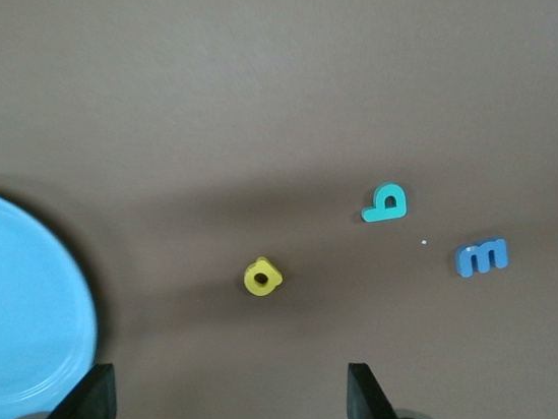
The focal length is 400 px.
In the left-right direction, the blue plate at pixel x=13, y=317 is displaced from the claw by 17.2 centimeters left.
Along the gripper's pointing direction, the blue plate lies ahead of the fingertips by 12.6 centimeters.
